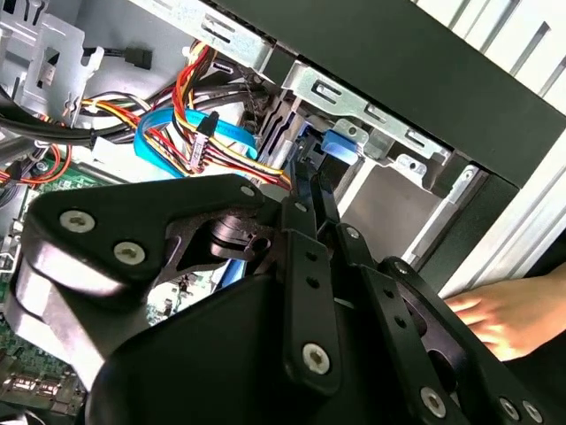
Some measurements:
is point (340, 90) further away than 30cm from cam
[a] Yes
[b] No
[b]
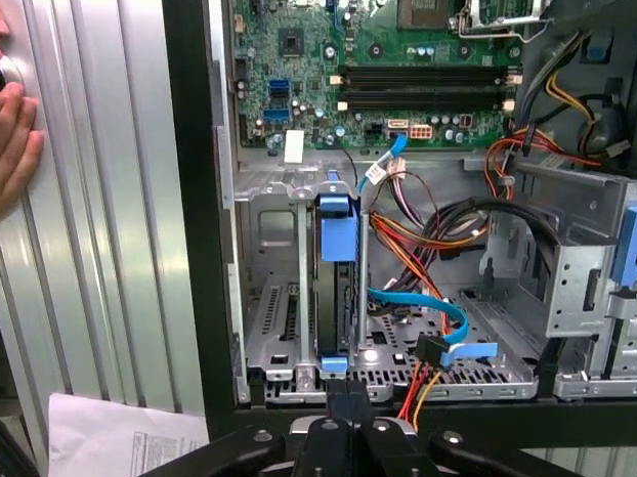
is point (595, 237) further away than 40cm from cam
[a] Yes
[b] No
[b]
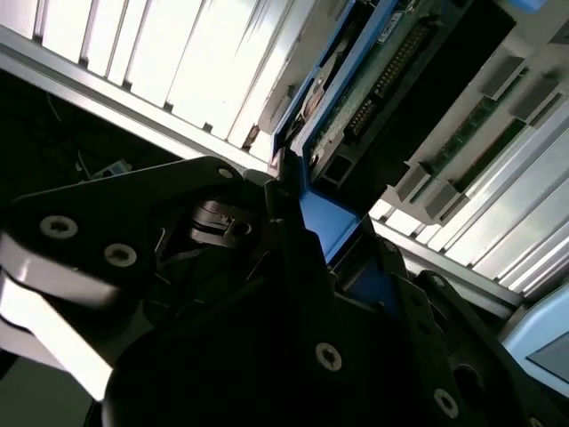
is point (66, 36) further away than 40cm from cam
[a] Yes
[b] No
[b]
